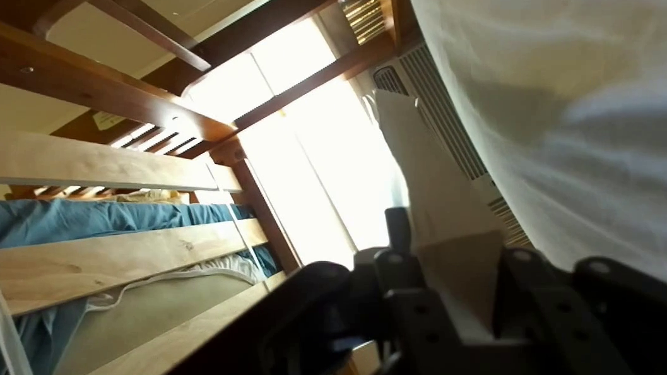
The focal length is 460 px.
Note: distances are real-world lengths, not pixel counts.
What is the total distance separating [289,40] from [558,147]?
3.936 ft

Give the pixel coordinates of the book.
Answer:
(440,189)

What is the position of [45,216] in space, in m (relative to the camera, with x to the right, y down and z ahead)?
(-0.372, 0.038, 0.615)

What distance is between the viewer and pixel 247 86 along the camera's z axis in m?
1.318

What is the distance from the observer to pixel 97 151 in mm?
768

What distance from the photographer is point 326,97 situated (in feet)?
4.228

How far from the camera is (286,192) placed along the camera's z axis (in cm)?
136.5

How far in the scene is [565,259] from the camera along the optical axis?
24.1 centimetres

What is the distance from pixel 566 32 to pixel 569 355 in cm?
11.4

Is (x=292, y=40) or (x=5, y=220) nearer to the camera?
(x=5, y=220)

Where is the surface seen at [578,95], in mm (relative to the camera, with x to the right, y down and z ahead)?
(87, -33, 161)

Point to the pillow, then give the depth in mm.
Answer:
(627,138), 155 mm

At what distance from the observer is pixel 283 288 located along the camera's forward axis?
0.370 feet

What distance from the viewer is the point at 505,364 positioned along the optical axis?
0.089 metres

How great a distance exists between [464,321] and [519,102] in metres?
0.104

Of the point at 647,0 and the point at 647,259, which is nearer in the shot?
the point at 647,0

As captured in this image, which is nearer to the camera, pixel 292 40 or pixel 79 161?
pixel 79 161

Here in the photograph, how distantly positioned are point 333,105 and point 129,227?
2.270 ft

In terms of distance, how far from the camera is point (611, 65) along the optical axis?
0.145 metres
